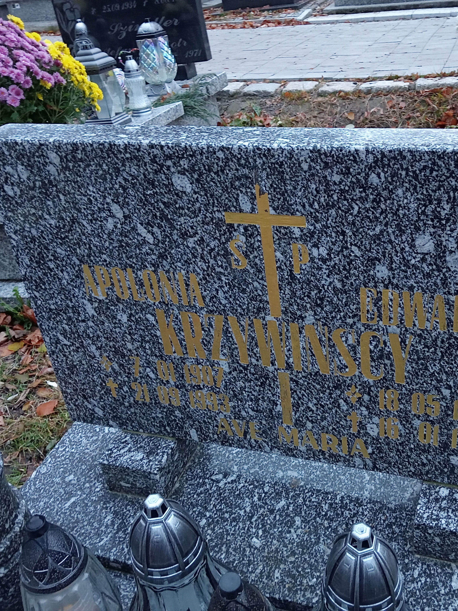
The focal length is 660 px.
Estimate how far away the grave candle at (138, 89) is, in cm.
276.9
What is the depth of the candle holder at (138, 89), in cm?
276.9
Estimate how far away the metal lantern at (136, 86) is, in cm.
276.9
